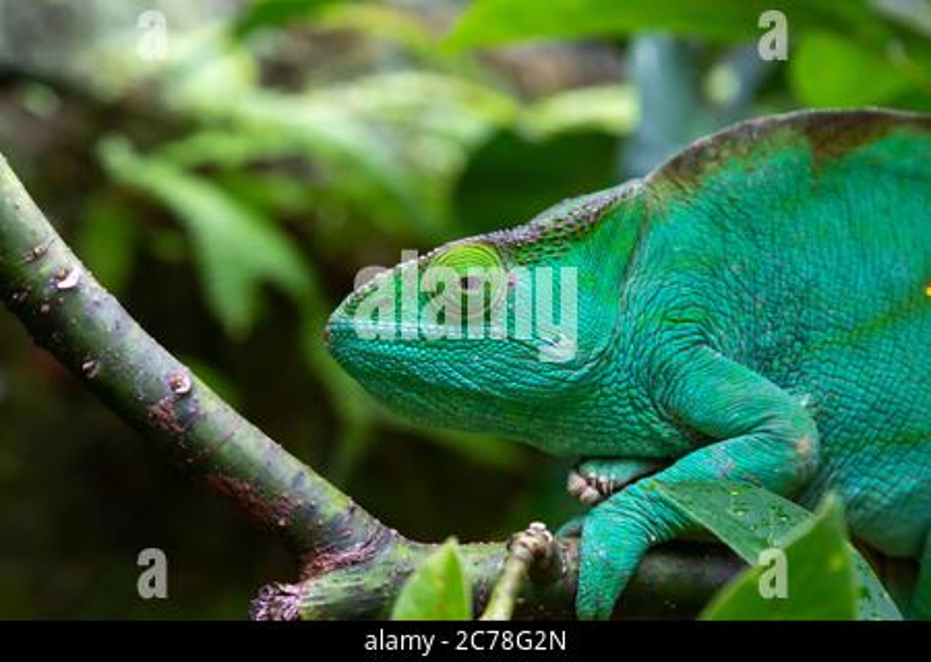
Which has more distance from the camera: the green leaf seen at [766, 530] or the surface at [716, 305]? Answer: The surface at [716, 305]
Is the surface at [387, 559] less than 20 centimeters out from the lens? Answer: No
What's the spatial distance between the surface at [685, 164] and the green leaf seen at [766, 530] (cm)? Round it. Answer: About 12 centimeters
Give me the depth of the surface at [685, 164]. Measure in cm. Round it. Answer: About 48 centimeters
